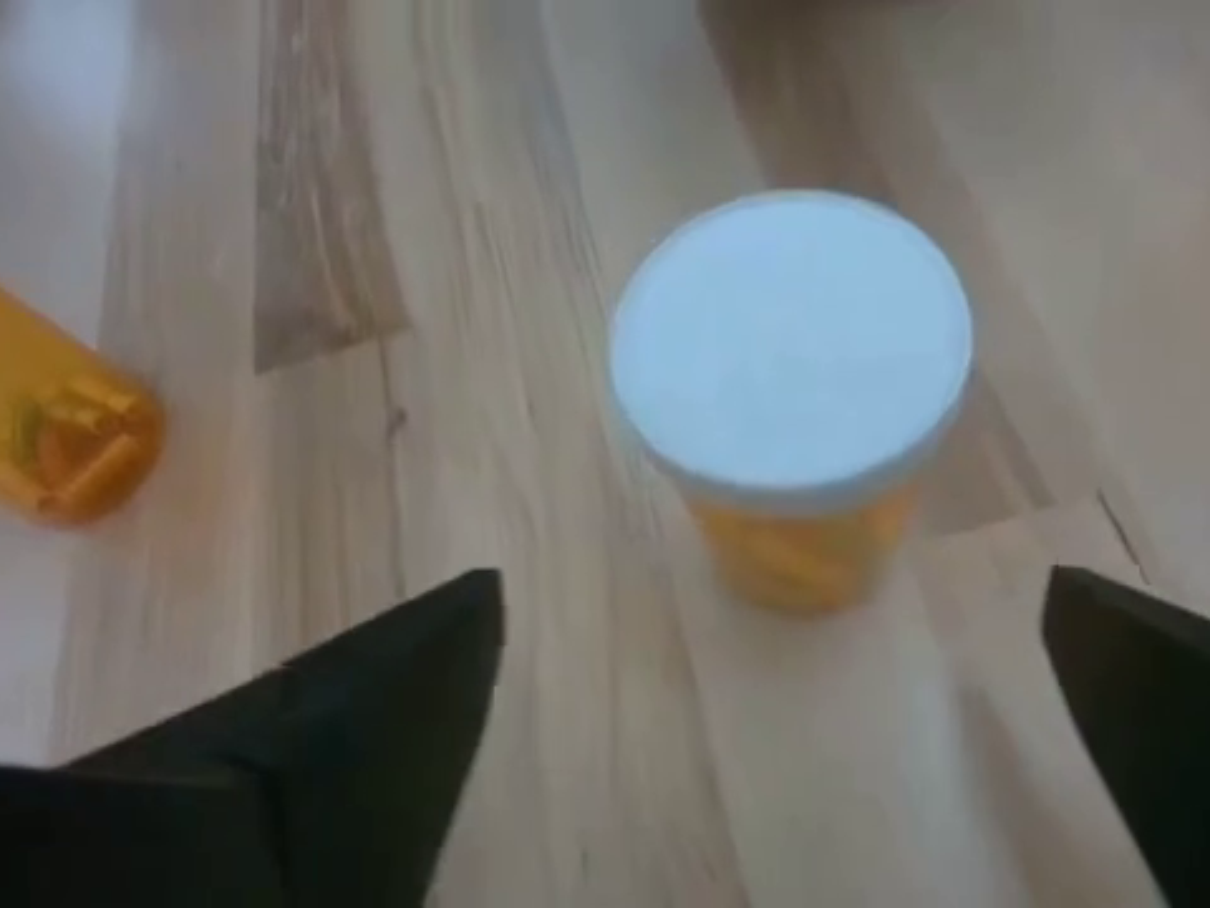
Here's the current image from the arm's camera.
Question: If the pill bottle at x=26, y=424 and the white cap at x=792, y=311 were lined up directly in front of the lens without changing how far each is from it, which would be at least partly hidden, the pill bottle at x=26, y=424 or the white cap at x=792, y=311?
Answer: The pill bottle

Question: If the pill bottle at x=26, y=424 were moved to the other side of the white cap at x=792, y=311, which way would it travel in the picture, left or right?
Answer: Right

Question: With x set to the pill bottle at x=26, y=424's center column, would img[:, x:] contain the white cap at x=792, y=311's center?
Answer: Yes

Question: In a nearest-first ordering of the pill bottle at x=26, y=424 and the white cap at x=792, y=311 by distance from the camera, would placing the white cap at x=792, y=311 second be correct or wrong?
Answer: Wrong

